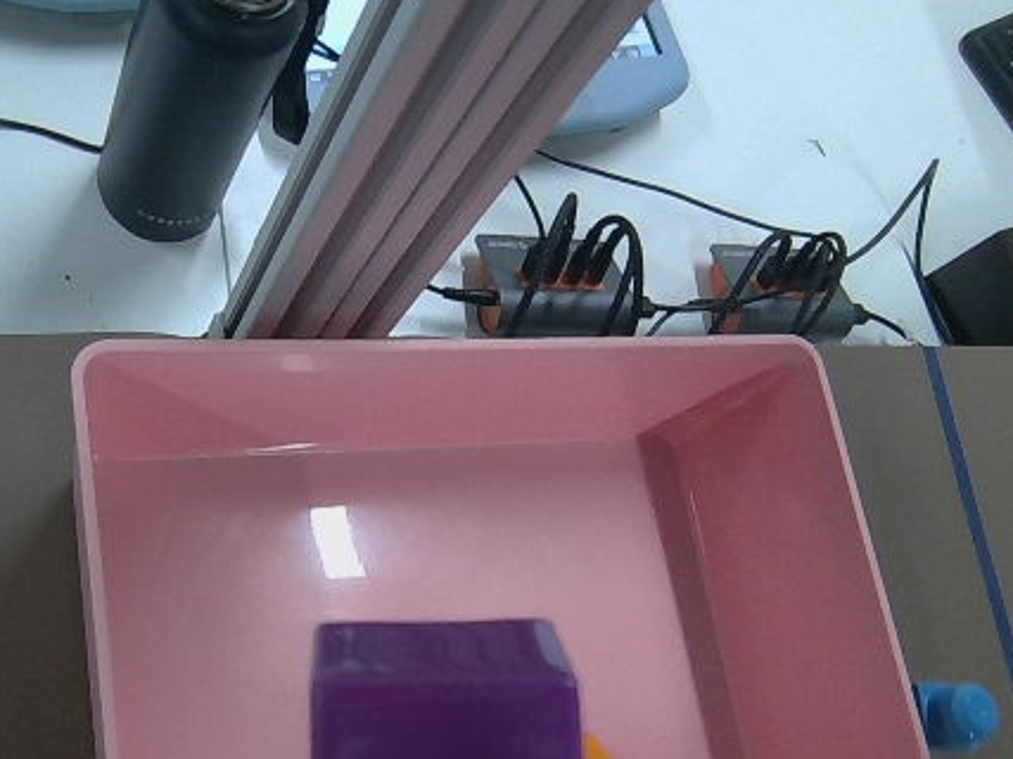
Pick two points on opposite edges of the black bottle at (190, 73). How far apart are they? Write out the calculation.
True size ≈ 6.8 cm
Edges: (126, 57), (269, 94)
Size in pixels = √((269 - 126)² + (94 - 57)²) = 148 px
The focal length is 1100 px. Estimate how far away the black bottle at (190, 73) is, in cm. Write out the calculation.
Depth = focal length · true size / size in pixels = 1100 · 6.8 / 148 = 50.5 cm
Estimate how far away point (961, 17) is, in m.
0.936
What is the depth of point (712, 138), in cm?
79.9
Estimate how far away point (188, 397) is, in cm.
42.3
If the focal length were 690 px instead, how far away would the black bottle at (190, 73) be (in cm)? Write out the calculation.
Depth = focal length · true size / size in pixels = 690 · 6.8 / 148 = 31.7 cm
